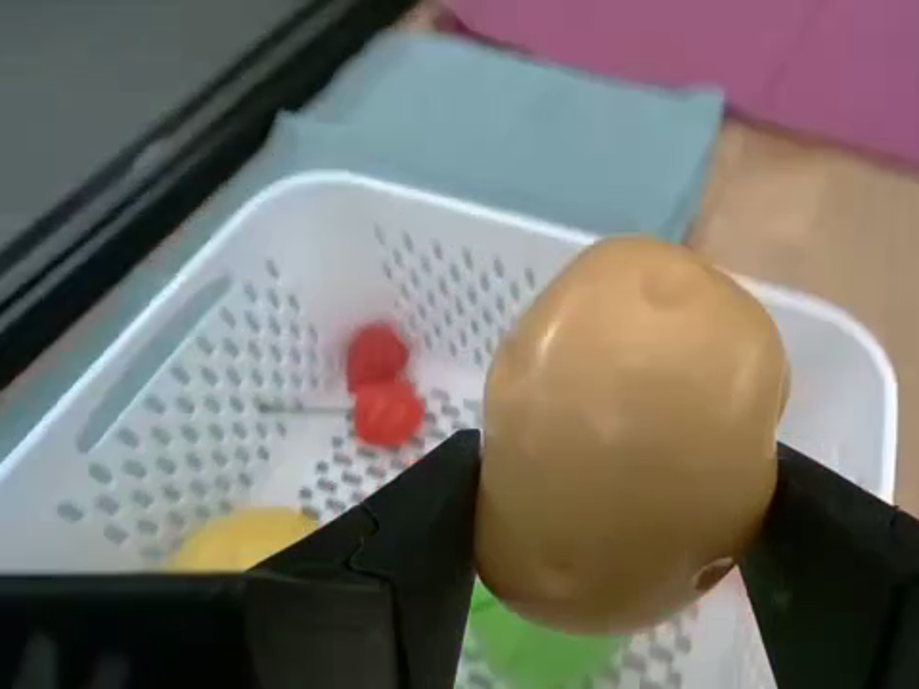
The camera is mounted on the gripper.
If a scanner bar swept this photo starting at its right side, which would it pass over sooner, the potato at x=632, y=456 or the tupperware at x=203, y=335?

the potato

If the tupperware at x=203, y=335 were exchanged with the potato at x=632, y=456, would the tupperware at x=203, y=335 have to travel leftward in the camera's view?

no

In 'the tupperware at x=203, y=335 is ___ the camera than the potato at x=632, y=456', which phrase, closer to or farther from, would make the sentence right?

farther from

